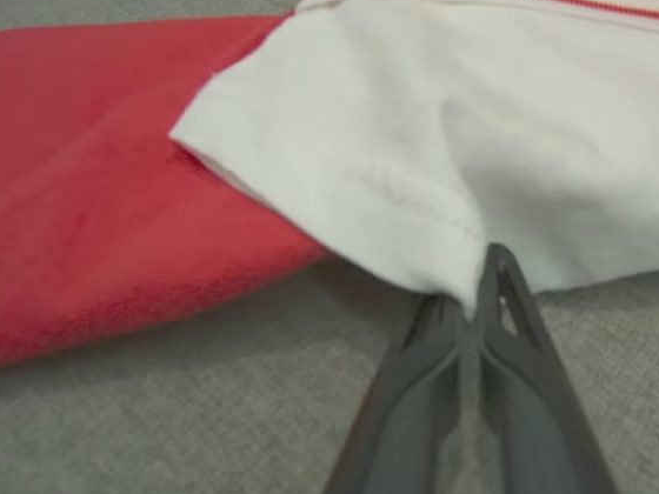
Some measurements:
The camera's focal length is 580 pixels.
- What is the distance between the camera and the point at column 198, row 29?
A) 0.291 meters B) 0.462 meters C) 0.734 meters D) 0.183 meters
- D
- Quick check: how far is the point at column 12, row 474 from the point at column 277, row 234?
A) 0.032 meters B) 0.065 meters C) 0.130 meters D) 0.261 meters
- B
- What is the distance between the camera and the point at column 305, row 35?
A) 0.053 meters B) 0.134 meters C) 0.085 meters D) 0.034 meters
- B
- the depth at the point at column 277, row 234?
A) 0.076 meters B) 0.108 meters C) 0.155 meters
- B
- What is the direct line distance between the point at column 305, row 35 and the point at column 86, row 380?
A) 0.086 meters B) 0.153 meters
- A
